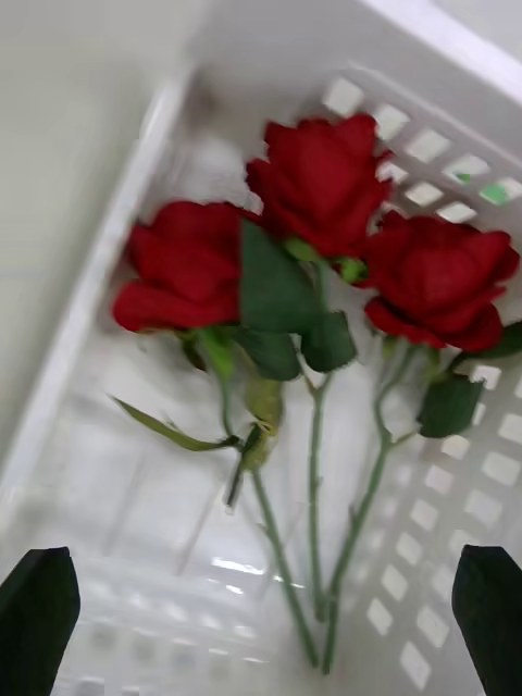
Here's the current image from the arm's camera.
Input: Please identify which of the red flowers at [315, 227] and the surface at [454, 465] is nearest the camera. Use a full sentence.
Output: Of the two, the red flowers at [315, 227] and the surface at [454, 465], the one nearest the camera is the red flowers at [315, 227].
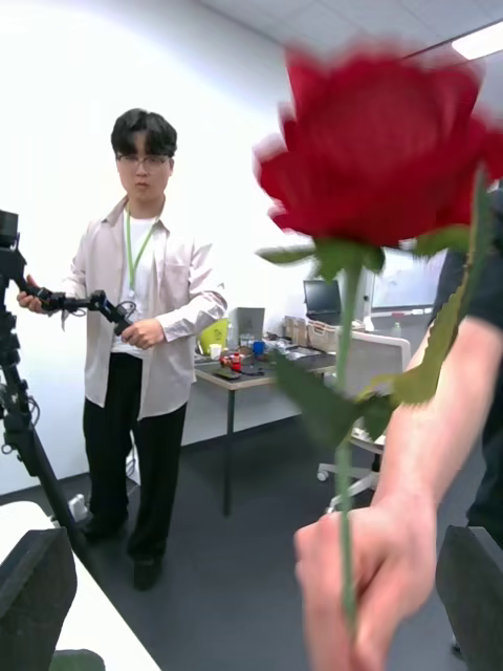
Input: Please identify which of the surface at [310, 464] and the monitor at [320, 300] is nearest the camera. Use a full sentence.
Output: Of the two, the surface at [310, 464] and the monitor at [320, 300], the one nearest the camera is the surface at [310, 464].
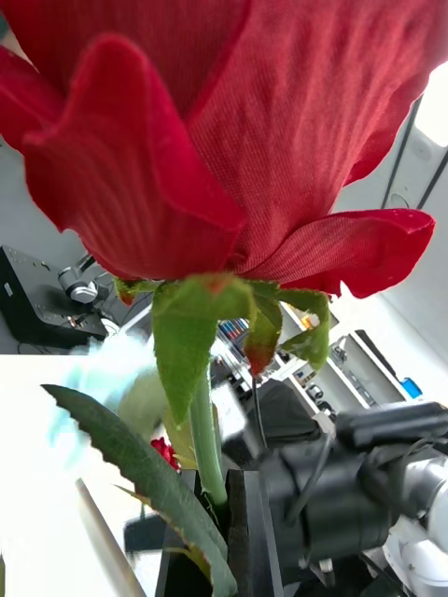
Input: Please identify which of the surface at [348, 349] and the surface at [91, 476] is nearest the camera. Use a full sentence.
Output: Of the two, the surface at [348, 349] and the surface at [91, 476], the one nearest the camera is the surface at [91, 476].
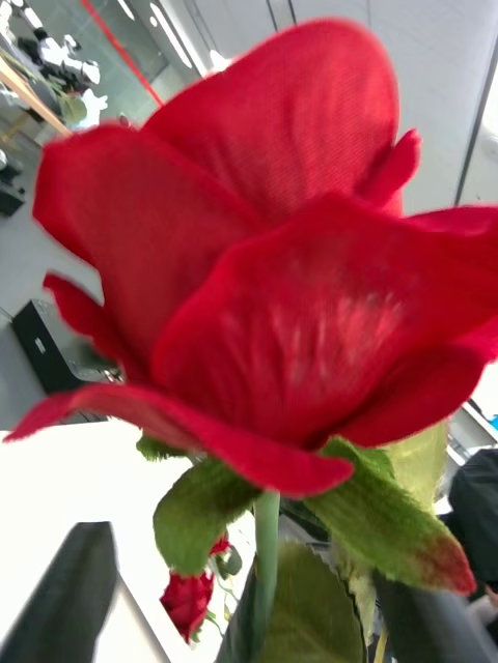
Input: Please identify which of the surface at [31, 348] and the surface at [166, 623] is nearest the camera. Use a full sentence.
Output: Of the two, the surface at [31, 348] and the surface at [166, 623], the one nearest the camera is the surface at [166, 623].
